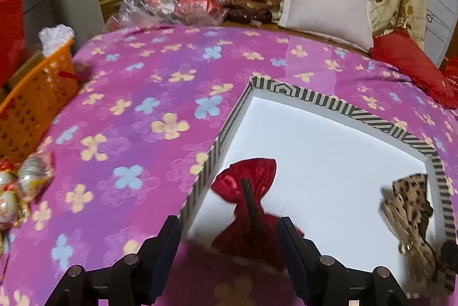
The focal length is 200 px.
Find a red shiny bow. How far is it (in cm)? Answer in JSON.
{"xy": [247, 207], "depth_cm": 17.1}
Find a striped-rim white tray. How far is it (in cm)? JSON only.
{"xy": [329, 105], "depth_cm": 24.3}
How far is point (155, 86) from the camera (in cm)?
30.7
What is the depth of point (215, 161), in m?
0.198
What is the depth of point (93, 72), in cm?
35.3
